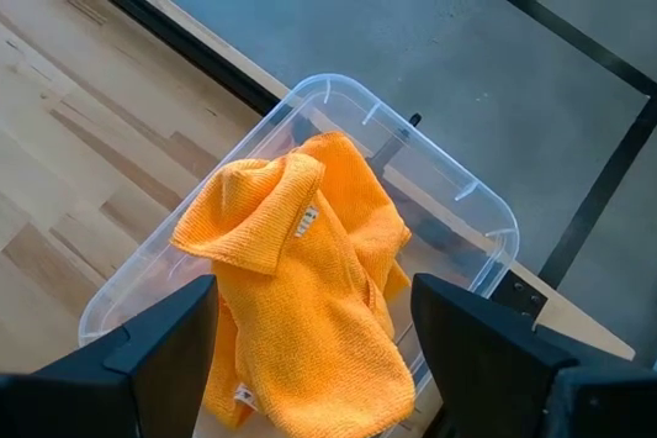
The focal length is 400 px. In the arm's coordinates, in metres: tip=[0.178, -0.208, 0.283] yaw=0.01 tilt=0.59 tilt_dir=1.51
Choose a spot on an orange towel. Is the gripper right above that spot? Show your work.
Orange towel: at (300, 296)
Spot straight below the gripper: (287, 306)
Error right in the image ≈ 0.008 m
Error up in the image ≈ 0.006 m
Image right, in the arm's axes = (cos(yaw), sin(yaw)) = (cos(0.01), sin(0.01)) = (1.000, 0.010)
Image up, in the arm's axes = (-sin(yaw), cos(yaw)) = (-0.010, 1.000)
Move = error right × image right + error up × image up = 0.008 × (1.000, 0.010) + 0.006 × (-0.010, 1.000) = (0.008, 0.006) m
Goal = tip + move = (0.178, -0.208) + (0.008, 0.006) = (0.186, -0.202) m
Distance to move = √(0.008² + 0.006²) = 0.010 m
Lined up (within 0.02 m)? 0.010 < 0.02, so yes
